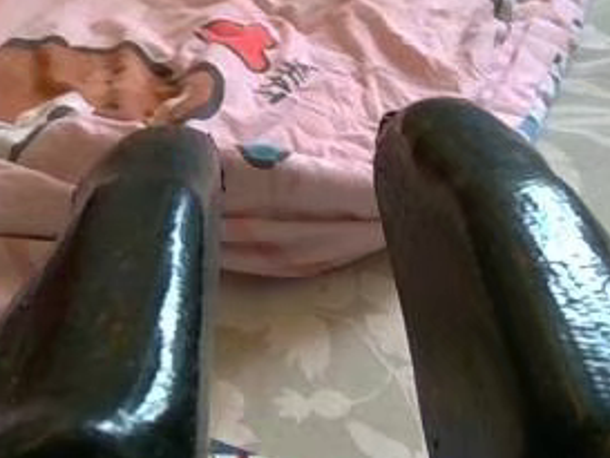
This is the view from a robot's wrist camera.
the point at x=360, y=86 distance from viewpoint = 67.5 centimetres.
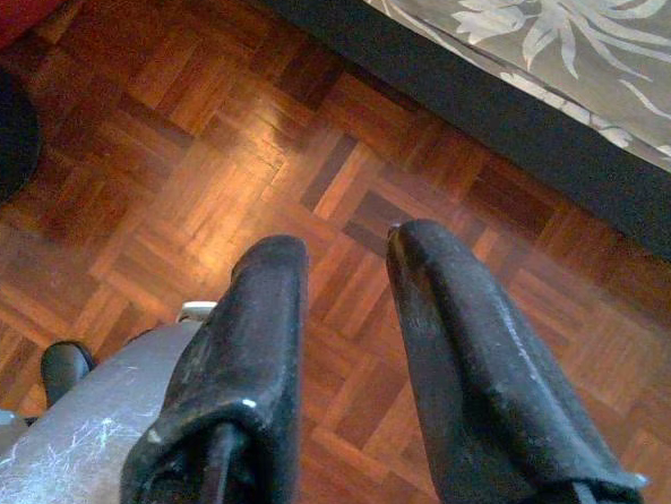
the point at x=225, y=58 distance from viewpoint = 68.4 centimetres.
